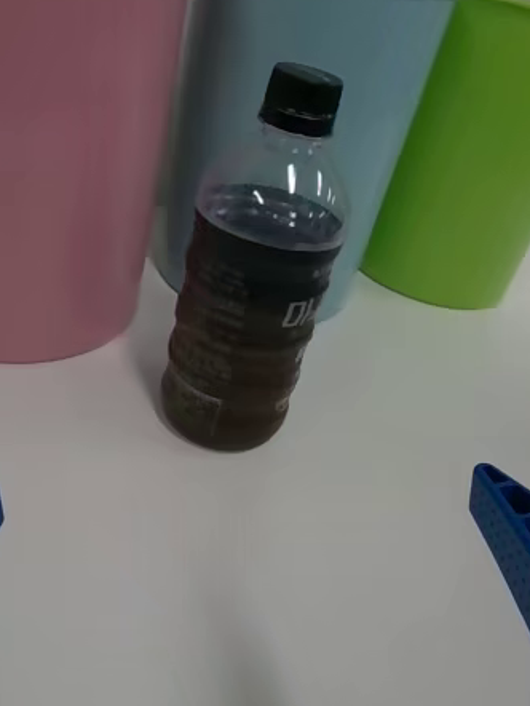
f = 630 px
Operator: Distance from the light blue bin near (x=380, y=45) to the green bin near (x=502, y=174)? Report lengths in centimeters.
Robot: Roughly 16.4 cm.
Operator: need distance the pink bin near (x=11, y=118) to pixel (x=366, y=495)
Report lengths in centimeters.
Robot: Looks like 24.1 cm.
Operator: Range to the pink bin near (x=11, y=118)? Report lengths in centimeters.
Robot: I'd say 26.3 cm.
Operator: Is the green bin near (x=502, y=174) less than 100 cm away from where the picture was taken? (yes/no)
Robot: yes
